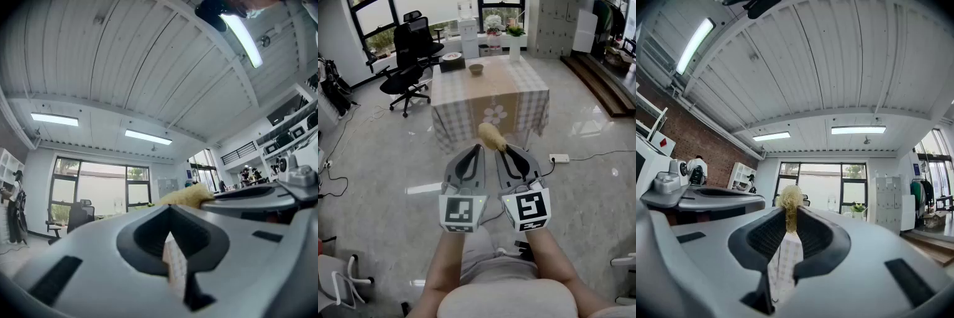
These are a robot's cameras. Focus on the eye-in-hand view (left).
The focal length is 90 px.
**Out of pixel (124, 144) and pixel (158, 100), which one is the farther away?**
pixel (124, 144)

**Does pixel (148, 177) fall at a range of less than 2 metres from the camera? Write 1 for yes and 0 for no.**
0

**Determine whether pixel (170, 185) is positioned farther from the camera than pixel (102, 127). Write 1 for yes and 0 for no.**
1

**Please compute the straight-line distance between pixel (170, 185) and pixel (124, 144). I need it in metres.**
2.20 metres

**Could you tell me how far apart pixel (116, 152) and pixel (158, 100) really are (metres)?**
2.39 metres

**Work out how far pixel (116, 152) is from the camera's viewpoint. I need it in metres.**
3.29 metres

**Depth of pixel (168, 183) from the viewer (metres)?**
3.42 metres

